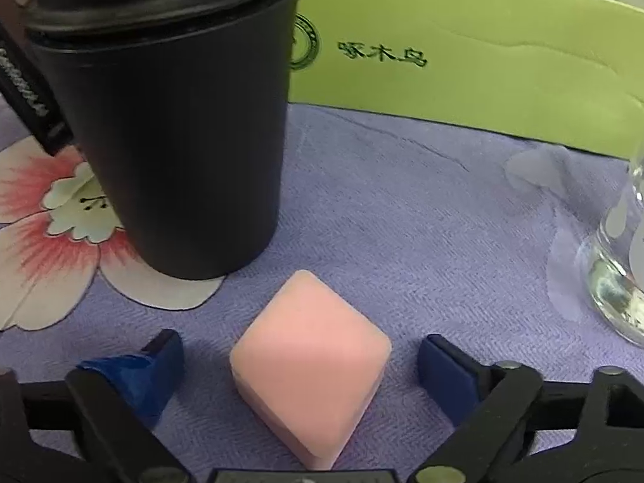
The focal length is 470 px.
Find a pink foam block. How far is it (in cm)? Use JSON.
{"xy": [311, 376], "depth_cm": 11.2}
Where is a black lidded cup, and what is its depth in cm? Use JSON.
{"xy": [177, 97], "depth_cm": 11.3}
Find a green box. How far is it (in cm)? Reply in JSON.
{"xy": [495, 79], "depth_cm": 21.6}
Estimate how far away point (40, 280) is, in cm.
16.9
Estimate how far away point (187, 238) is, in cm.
15.7
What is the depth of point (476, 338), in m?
0.156
